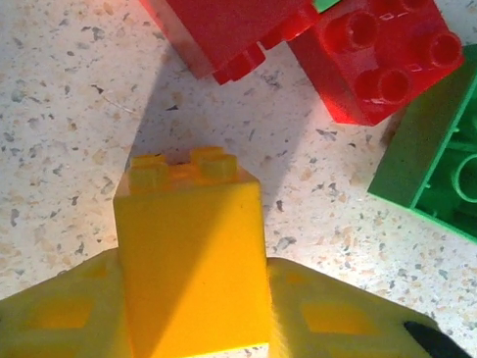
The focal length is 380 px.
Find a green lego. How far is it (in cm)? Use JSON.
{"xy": [443, 168], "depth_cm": 10.1}
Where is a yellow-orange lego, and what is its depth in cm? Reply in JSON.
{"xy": [188, 218], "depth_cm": 8.1}
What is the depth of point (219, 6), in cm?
7.7
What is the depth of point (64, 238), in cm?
10.9
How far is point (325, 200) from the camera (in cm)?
11.8
